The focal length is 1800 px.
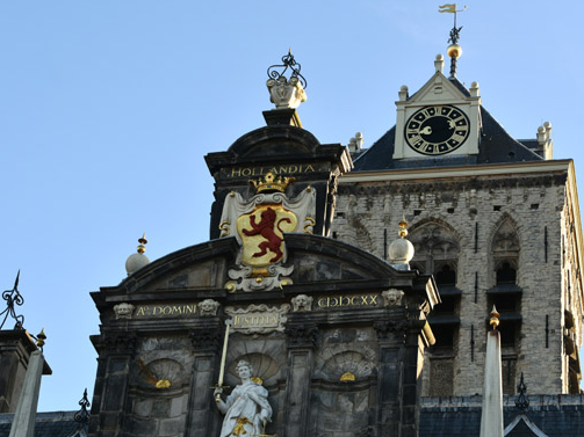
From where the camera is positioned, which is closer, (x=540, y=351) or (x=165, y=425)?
(x=165, y=425)

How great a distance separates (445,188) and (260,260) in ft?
87.7

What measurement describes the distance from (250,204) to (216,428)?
5159 mm

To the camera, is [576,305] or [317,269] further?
[576,305]

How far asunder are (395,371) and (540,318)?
82.4 feet

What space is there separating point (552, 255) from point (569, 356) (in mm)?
3472

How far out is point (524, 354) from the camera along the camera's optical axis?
56.6m

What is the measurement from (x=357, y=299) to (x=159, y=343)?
4057mm

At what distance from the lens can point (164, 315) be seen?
35313mm

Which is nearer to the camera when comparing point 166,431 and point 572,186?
point 166,431

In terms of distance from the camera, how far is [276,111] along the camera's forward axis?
38.6 metres

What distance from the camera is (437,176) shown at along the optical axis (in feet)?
203

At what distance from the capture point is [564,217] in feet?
200

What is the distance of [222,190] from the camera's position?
37.5 m

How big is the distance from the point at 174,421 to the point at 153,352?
154 cm

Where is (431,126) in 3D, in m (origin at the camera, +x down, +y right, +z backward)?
(-3.33, 5.06, -65.32)

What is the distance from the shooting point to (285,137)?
37.6m

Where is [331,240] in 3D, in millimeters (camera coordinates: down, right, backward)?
(431, 770, -35064)

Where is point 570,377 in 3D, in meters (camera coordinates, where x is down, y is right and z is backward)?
(5.31, 9.31, -59.99)

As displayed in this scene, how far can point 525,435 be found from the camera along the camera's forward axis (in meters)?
35.7

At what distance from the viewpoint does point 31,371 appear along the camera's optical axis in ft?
117
